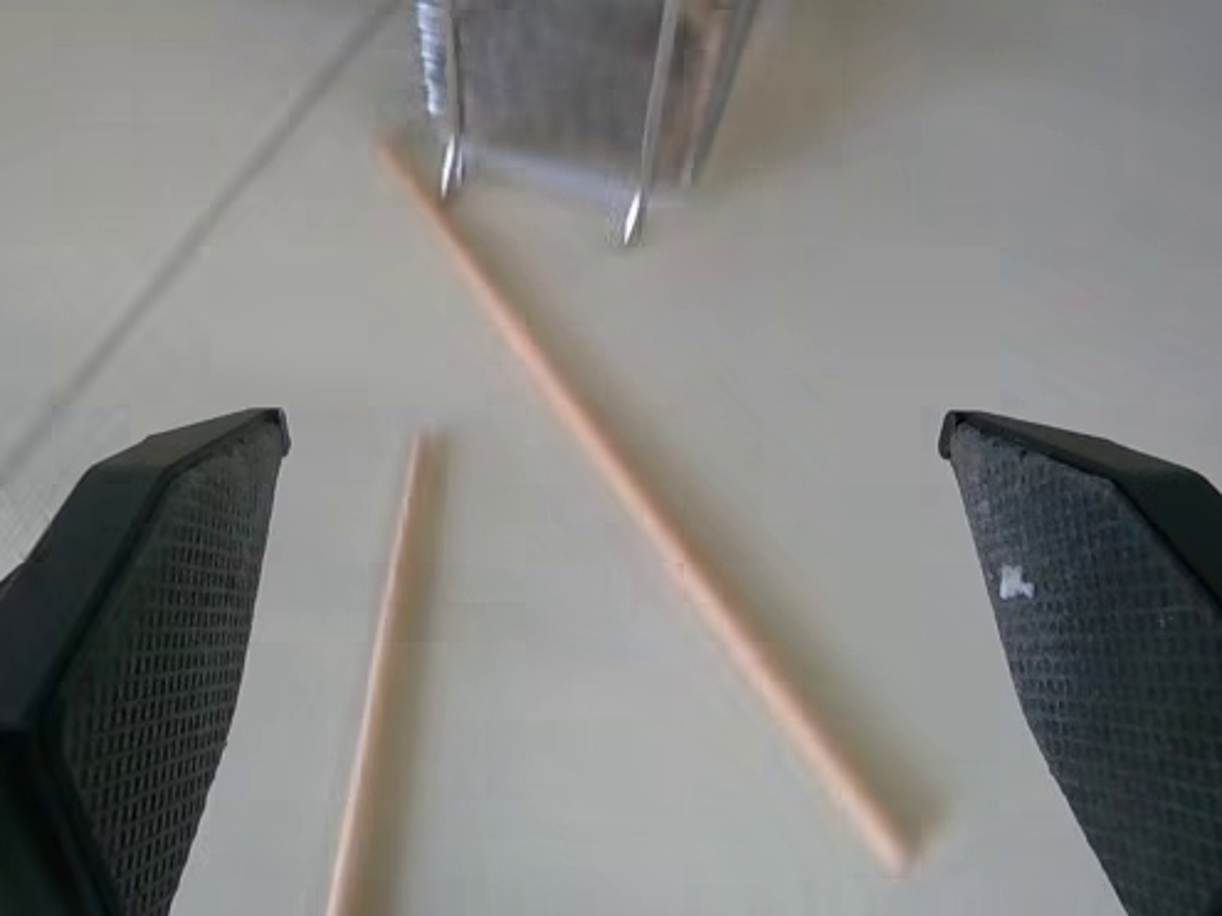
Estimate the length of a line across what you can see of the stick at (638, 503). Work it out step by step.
Real size ≈ 23.2 cm
Edge pixels: (381, 152), (905, 867)
Apparent size = √((905 − 381)² + (867 − 152)²) = 886 px
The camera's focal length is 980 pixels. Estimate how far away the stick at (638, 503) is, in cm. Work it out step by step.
Depth = focal length × real size ÷ apparent size = 980 × 23.2 ÷ 886 = 25.7 cm
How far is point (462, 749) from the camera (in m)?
0.22
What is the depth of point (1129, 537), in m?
0.07
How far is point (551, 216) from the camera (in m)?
0.29
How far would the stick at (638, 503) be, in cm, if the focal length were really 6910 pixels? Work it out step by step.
Depth = focal length × real size ÷ apparent size = 6910 × 23.2 ÷ 886 = 180.9 cm
